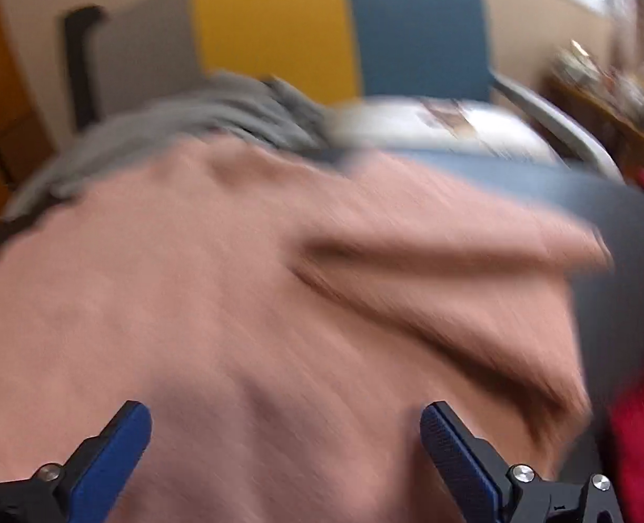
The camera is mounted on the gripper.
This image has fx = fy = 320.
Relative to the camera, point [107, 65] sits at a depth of 670 mm.
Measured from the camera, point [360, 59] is 687 mm away.
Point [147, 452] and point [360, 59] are 842 mm apart.
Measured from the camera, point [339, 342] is 145 mm away.
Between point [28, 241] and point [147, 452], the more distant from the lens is point [28, 241].
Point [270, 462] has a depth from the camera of 105 mm.
